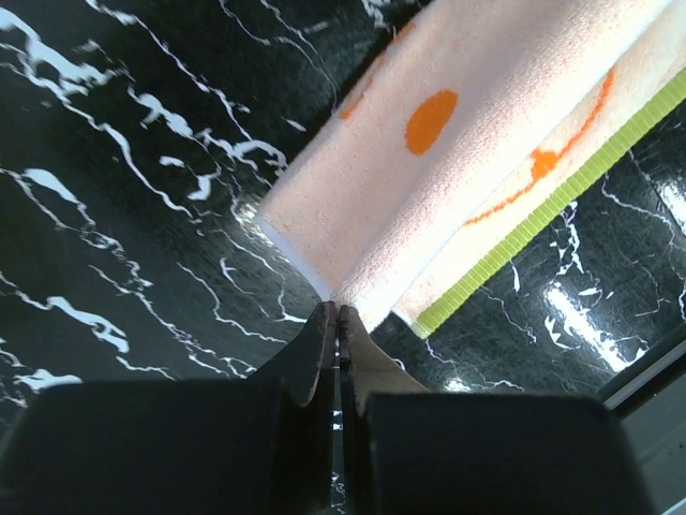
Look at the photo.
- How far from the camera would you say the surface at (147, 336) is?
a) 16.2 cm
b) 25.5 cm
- b
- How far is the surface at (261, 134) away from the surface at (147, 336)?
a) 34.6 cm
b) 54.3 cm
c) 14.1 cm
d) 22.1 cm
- c
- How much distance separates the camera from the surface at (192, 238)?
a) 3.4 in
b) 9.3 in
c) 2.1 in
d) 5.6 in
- b
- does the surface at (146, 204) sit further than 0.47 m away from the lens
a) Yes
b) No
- b
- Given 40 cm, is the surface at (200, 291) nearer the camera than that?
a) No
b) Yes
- b
